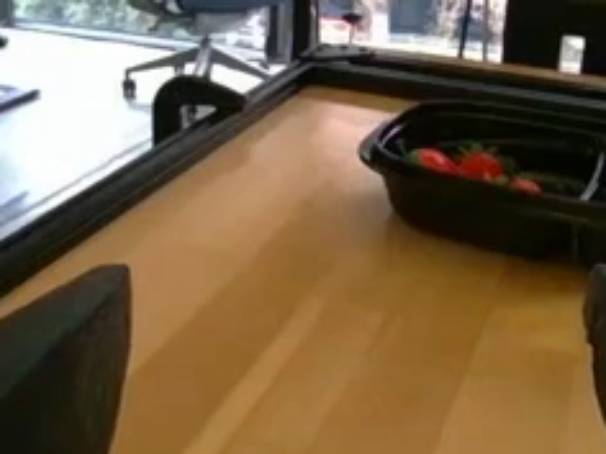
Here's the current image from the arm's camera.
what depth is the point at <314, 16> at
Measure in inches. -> 90.0 inches
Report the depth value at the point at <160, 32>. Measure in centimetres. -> 345.4 centimetres
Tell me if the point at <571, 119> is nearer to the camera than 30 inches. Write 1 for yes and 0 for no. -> 1
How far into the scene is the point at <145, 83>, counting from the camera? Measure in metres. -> 3.292 metres
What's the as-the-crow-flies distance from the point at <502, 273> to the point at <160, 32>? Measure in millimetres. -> 3165 millimetres
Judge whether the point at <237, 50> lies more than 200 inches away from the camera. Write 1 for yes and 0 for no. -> 0
